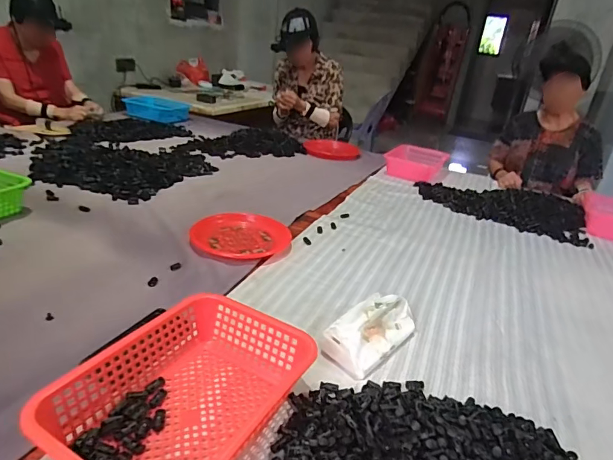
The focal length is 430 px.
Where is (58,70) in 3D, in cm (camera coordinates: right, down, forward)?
(-105.2, -67.5, 182.4)

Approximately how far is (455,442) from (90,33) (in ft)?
8.742

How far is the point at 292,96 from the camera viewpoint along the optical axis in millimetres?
1764

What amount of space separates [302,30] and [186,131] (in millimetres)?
626

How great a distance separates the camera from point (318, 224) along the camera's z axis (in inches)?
43.25

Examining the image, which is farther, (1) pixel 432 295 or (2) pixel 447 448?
(1) pixel 432 295

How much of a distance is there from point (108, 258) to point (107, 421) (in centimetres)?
41.5

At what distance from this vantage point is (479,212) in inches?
50.82

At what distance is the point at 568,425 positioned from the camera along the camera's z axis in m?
0.601

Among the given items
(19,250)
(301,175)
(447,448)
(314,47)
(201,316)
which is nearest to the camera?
(447,448)

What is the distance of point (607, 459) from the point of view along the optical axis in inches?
21.89

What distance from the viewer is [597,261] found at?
1116 millimetres

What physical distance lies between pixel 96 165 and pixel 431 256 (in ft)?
2.996

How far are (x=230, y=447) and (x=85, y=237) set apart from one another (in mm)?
650

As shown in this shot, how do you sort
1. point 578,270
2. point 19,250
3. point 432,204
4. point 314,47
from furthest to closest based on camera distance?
point 314,47 → point 432,204 → point 578,270 → point 19,250

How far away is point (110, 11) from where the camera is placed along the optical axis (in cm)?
245.5

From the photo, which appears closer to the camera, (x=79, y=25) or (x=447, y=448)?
(x=447, y=448)

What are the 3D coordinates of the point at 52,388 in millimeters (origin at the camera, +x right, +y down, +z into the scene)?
(-280, 175, 474)

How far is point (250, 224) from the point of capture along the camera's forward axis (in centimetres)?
100.4

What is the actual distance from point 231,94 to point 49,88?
110.2 centimetres

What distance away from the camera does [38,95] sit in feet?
5.945

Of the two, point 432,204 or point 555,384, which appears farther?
point 432,204

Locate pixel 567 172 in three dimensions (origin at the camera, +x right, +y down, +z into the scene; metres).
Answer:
(1.008, -0.223, 1.660)
